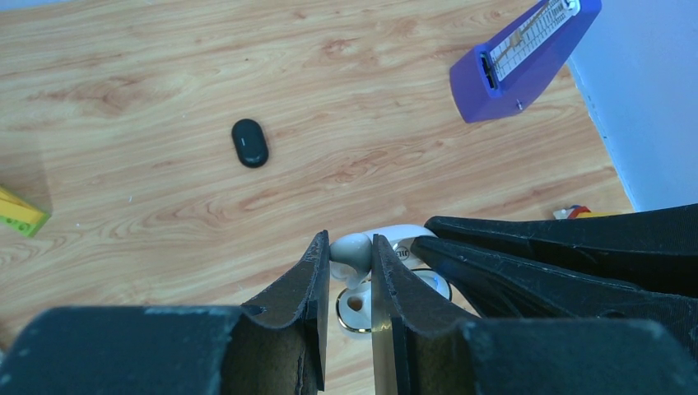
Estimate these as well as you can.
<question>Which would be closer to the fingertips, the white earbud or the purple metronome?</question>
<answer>white earbud</answer>
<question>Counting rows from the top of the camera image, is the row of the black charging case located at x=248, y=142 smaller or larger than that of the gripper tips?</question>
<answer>smaller</answer>
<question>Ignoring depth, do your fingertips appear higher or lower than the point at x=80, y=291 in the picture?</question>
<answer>higher</answer>
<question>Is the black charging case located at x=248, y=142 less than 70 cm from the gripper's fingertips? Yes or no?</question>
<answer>yes</answer>
